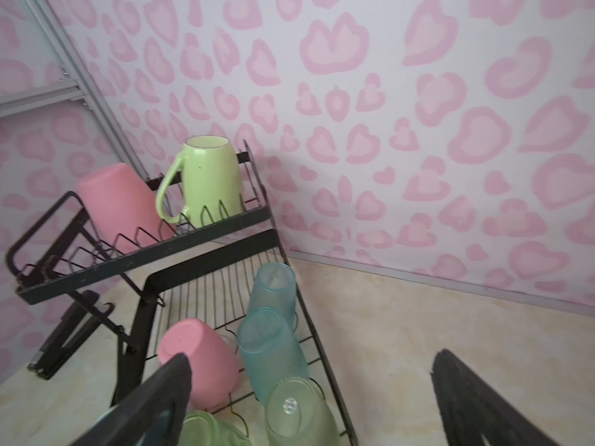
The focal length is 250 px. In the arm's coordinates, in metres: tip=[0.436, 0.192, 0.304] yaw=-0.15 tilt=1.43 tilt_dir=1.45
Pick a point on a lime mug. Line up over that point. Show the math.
Lime mug: at (209, 181)
Where the gripper would land: below the picture
Offset right in the picture ≈ -0.130 m
Offset up in the picture ≈ 0.243 m
Picture right, in the arm's axes = (cos(yaw), sin(yaw)) = (cos(-0.15), sin(-0.15)) = (0.989, -0.149)
Picture up, in the arm's axes = (-sin(yaw), cos(yaw)) = (0.149, 0.989)
Move = offset right × picture right + offset up × picture up = -0.130 × (0.989, -0.149) + 0.243 × (0.149, 0.989) = (-0.092, 0.260) m
Target = tip + move = (0.436, 0.192) + (-0.092, 0.260) = (0.344, 0.452) m
Length of the move = √((-0.092)² + 0.260²) = 0.276 m
Lined up already (within 0.02 m)? 0.276 ≥ 0.02, so no
